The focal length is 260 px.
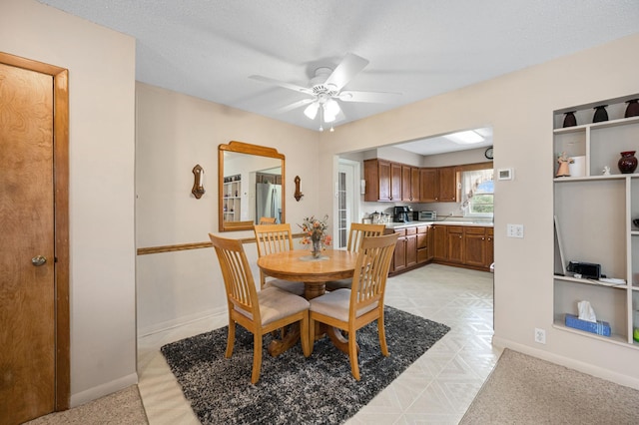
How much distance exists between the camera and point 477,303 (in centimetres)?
339

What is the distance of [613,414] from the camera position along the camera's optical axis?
1.59 meters

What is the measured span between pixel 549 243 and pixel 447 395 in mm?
1513

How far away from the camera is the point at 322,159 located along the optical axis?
4.29m

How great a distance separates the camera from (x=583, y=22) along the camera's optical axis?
1.73m

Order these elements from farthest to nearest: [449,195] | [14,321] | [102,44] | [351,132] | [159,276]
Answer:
[449,195], [351,132], [159,276], [102,44], [14,321]

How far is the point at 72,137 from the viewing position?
5.60ft

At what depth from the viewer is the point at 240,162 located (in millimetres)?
3357

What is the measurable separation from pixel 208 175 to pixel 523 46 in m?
3.24

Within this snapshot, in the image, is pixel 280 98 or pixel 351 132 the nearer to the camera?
pixel 280 98

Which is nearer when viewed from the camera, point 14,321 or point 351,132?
point 14,321

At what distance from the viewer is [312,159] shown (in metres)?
4.27

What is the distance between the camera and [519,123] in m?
2.31

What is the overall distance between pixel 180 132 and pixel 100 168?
1220 mm

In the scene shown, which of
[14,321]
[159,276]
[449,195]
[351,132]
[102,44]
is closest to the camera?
[14,321]

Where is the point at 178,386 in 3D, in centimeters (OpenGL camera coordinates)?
(-103, -127, -186)

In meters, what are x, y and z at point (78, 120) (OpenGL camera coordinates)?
(-1.63, 0.62, -1.73)

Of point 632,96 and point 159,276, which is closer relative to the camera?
point 632,96

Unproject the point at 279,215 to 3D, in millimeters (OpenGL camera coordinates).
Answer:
(-599, -52, -3791)

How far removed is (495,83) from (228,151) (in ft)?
9.80

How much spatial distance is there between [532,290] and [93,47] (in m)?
3.94

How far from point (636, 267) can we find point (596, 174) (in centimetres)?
76

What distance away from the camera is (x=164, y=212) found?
277 cm
